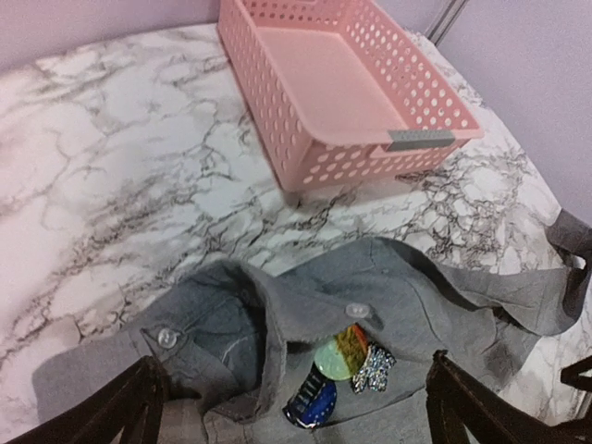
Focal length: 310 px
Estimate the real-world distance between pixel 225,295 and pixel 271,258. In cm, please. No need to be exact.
5 centimeters
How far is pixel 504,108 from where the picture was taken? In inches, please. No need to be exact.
21 inches
